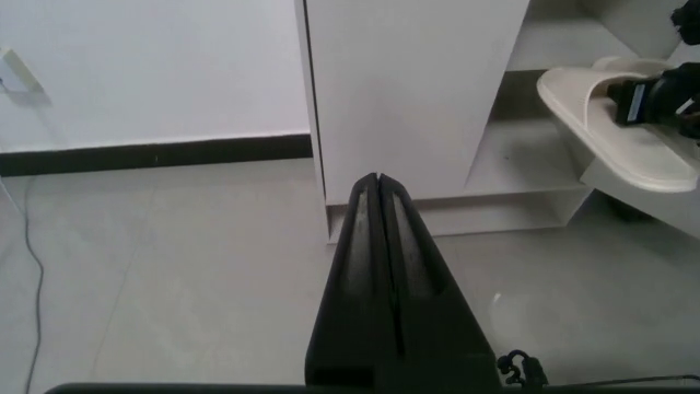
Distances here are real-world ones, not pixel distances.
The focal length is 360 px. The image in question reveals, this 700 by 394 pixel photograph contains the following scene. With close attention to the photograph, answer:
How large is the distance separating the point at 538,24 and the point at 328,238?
55.4cm

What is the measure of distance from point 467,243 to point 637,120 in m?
0.451

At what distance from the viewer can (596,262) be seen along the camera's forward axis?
76.3 centimetres

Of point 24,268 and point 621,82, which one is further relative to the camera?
point 24,268

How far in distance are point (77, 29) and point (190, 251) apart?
1.549 feet

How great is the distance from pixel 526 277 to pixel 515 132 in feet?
1.008

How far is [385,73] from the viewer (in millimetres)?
470

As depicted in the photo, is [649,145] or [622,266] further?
[622,266]

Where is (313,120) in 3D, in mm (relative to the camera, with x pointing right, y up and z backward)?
(-48, 115, -513)

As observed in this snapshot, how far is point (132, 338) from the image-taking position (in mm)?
667

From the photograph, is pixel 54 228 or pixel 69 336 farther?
pixel 54 228

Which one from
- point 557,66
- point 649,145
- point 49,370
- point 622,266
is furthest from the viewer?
point 622,266

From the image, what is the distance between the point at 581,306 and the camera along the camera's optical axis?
27.68 inches

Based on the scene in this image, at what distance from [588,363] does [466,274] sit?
26.1 cm

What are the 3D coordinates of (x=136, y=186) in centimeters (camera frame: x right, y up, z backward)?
(-51.5, 3.5, -86.6)

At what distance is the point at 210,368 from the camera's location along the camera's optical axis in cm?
63.5

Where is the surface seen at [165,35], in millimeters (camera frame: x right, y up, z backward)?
(-346, 316, -675)

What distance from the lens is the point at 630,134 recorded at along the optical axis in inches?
15.21

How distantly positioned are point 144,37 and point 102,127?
262 millimetres

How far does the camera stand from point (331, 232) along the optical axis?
2.494ft

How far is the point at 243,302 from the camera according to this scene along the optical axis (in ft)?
2.322

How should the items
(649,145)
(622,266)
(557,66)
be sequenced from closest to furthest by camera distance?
1. (649,145)
2. (557,66)
3. (622,266)

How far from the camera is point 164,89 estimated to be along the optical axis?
0.754m
